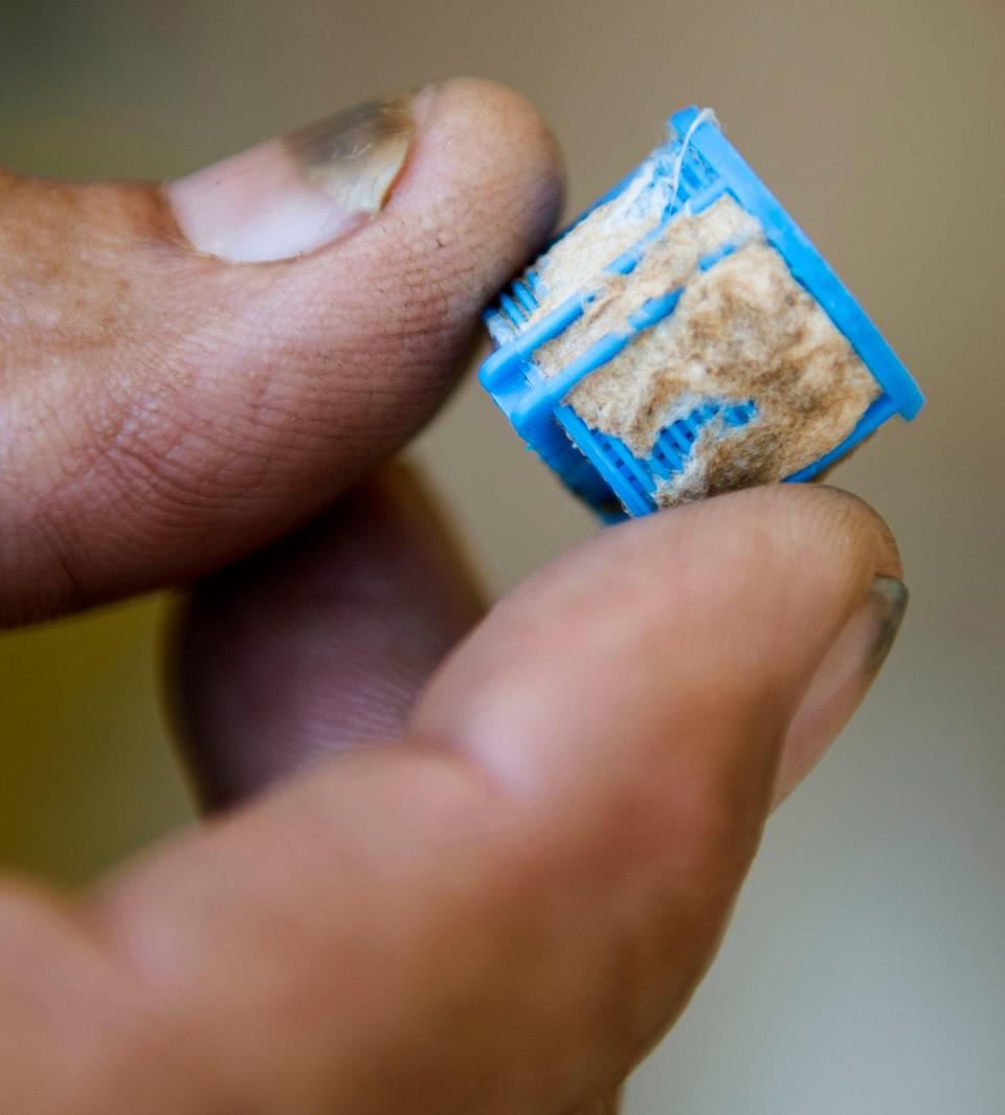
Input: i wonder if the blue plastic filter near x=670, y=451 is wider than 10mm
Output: yes
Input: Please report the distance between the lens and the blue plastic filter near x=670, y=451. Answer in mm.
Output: Maybe 104mm.
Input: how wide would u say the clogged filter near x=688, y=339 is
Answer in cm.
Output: Looks like 2.4cm.
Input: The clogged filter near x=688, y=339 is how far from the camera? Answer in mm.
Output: The camera is 101mm from the clogged filter near x=688, y=339.
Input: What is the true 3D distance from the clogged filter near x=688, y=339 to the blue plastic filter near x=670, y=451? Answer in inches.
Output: Roughly 0.3in.
